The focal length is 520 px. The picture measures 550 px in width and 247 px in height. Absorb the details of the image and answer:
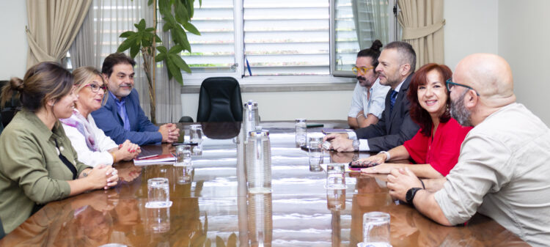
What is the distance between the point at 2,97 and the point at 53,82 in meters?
0.20

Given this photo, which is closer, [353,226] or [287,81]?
[353,226]

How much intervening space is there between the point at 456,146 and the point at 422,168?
17 centimetres

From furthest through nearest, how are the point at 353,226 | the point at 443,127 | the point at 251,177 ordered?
1. the point at 443,127
2. the point at 251,177
3. the point at 353,226

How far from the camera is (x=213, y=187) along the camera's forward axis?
78.1 inches

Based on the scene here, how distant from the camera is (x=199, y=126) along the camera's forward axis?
10.3 ft

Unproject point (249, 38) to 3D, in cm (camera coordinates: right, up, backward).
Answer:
(-29, 99, -603)

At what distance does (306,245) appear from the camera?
132 cm

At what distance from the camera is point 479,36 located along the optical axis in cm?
566

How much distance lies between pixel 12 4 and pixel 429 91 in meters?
5.02

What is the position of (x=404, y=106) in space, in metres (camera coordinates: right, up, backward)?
(0.77, 0.10, -3.10)

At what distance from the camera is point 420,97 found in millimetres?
2434

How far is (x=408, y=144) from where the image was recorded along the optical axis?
2.73 metres

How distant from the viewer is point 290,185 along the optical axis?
6.59 ft

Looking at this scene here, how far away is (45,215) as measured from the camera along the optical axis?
1.66 metres

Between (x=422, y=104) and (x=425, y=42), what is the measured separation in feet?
10.9

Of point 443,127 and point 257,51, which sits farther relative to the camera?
point 257,51

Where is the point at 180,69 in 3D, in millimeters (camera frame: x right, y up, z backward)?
(-1039, 598, -5715)

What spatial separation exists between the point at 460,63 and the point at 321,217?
70 cm

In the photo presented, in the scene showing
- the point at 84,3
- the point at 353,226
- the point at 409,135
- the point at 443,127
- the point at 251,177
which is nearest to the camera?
the point at 353,226

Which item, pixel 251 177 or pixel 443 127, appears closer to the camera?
pixel 251 177

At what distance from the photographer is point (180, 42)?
5414 millimetres

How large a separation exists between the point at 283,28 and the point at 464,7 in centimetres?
201
